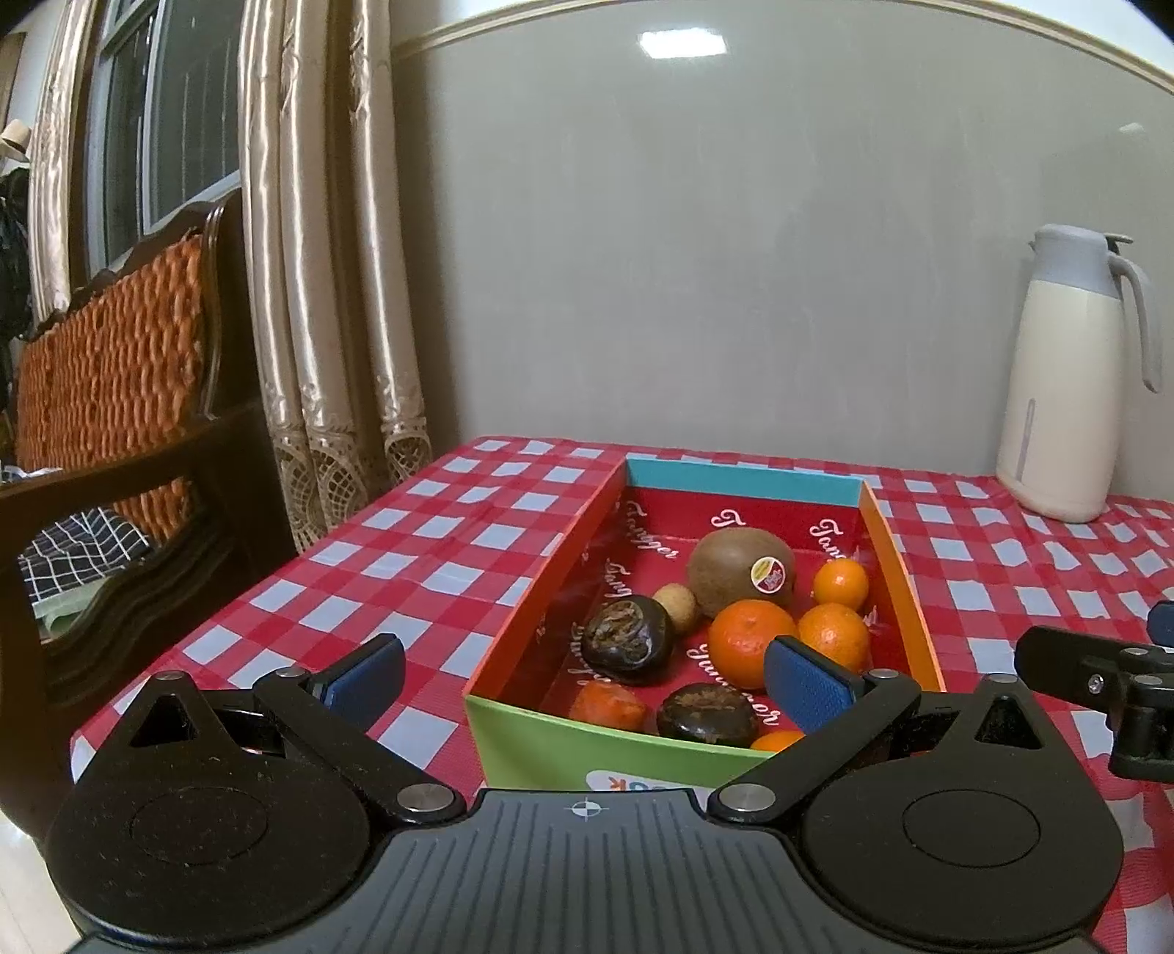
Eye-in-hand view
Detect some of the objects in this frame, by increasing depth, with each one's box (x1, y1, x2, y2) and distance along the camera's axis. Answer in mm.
dark wrinkled fruit: [657, 682, 758, 747]; 197 mm
orange fruit: [798, 603, 869, 674]; 230 mm
orange fruit: [708, 599, 798, 691]; 232 mm
dark wrinkled fruit: [580, 596, 674, 685]; 247 mm
brown round fruit: [687, 527, 795, 618]; 268 mm
small tan fruit: [653, 583, 699, 636]; 274 mm
orange fruit: [812, 558, 869, 613]; 278 mm
colorful cardboard box: [465, 456, 944, 798]; 387 mm
beige curtain: [239, 0, 431, 549]; 563 mm

